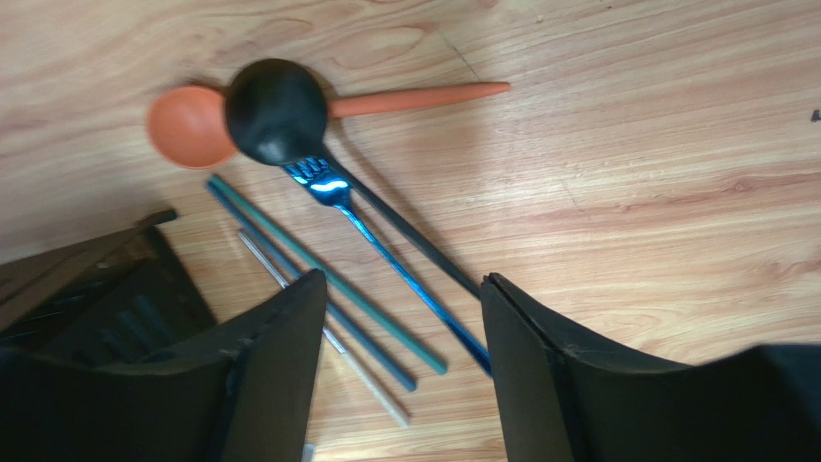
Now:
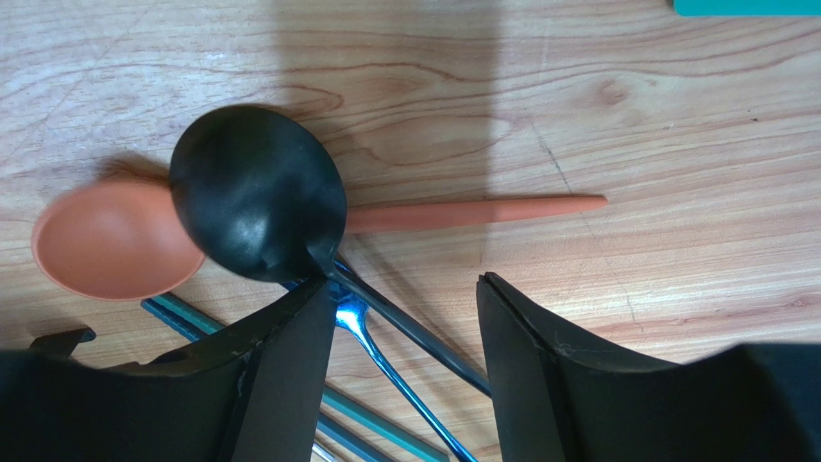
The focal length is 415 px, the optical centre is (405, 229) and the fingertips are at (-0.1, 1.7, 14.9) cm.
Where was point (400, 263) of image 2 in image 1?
[368, 149]
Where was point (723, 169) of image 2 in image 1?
[601, 51]
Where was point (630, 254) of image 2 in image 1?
[550, 136]
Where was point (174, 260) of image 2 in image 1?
[222, 142]
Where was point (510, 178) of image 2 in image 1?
[432, 72]
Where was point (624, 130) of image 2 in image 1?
[506, 26]
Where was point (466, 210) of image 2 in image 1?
[406, 97]
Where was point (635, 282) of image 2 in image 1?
[564, 164]
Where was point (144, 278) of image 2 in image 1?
[205, 153]
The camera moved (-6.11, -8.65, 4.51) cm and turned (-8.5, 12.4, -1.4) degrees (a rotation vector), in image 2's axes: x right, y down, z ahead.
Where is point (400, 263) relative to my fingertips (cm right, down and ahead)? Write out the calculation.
In image 1: (368, 149)
Lens distortion: small
Without the rotation = (368, 149) rotated by (8.5, -12.4, 1.4) degrees = (273, 75)
Disparity in y = 75 - 263 = -188 px
Pixels from centre = 75 - 229 = -154 px
Depth = (focal length * move down - pixels from centre * move ahead) / disparity = (415 * (-8.65) - (-154) * 4.51) / (-188) = (-3589.75 - (-694.54)) / (-188) = -2895.21 / (-188) = 15.4 cm
Right of the camera = (x - centre x) * depth / focal length = (400 - 405) * 15.4 / 415 = -0.2 cm
Down from the camera = (y - centre y) * depth / focal length = (263 - 229) * 15.4 / 415 = 1.3 cm
From the fingertips = (right, down, depth) - fingertips = (-0.2, 1.3, 15.4) - (-0.1, 1.7, 14.9) = (-0.1, -0.4, 0.5) cm
Is that point where the fingertips would close? maybe
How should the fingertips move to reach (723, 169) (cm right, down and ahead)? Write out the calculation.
In image 1: (601, 51)
Lens distortion: small
Without the rotation = (601, 51) rotated by (8.5, -12.4, 1.4) degrees = (515, -6)
Disparity in x = 515 - 723 = -208 px
Pixels from centre = 515 - 405 = 110 px
Depth = (focal length * move right - pixels from centre * move ahead) / disparity = (415 * (-6.11) - 110 * 4.51) / (-208) = (-2535.65 - 496.1) / (-208) = -3031.75 / (-208) = 14.6 cm
Right of the camera ~ 11.4 cm
Down from the camera ~ -2.2 cm
From the fingertips = (right, down, depth) - fingertips = (11.4, -2.2, 14.6) - (-0.1, 1.7, 14.9) = (11.5, -3.9, -0.3) cm
Is that point where the fingertips would close? no
